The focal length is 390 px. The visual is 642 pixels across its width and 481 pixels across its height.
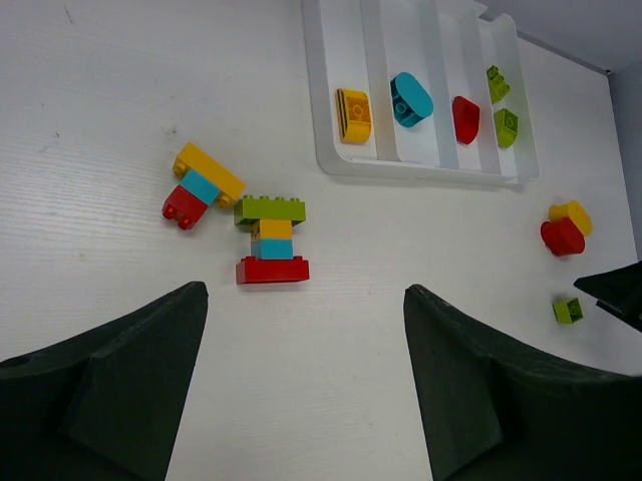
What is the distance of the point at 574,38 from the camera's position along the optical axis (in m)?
0.69

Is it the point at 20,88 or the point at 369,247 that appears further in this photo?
the point at 369,247

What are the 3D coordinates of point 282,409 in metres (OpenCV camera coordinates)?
(-0.033, 0.155, 0.371)

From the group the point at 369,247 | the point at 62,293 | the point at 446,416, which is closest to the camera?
the point at 446,416

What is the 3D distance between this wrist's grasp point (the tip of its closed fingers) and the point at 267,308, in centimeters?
24.0

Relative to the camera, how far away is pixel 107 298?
1.057ft

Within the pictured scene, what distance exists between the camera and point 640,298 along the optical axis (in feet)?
1.50

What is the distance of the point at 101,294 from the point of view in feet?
1.05

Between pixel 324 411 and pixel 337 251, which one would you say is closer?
pixel 324 411

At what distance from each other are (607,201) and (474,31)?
39.3 cm

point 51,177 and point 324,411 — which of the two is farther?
point 324,411

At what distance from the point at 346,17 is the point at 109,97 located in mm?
303

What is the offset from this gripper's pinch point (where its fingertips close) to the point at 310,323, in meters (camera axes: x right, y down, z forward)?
(-0.001, 0.061, 0.250)

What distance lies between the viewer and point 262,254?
35.6 centimetres

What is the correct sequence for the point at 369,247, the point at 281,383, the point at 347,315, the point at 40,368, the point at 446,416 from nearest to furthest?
1. the point at 40,368
2. the point at 446,416
3. the point at 281,383
4. the point at 347,315
5. the point at 369,247

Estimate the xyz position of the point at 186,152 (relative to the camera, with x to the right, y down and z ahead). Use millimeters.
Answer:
(-114, -82, 340)

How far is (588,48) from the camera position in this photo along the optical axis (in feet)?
2.36

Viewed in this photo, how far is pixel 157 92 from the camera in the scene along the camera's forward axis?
14.48 inches

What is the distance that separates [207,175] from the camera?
344 mm

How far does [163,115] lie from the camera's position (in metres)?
0.37

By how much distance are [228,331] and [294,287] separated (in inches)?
3.09

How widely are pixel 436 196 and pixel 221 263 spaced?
292 millimetres

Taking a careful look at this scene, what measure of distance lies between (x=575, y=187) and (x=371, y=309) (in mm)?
467

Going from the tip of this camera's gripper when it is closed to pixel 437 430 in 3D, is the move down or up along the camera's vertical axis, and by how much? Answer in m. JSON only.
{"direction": "down", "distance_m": 0.033}

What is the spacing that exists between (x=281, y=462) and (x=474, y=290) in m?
0.32

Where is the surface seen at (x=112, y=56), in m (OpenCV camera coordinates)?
(-0.187, -0.174, 0.355)

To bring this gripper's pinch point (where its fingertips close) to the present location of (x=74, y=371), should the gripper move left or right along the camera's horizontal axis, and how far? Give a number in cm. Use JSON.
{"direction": "left", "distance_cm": 3.8}
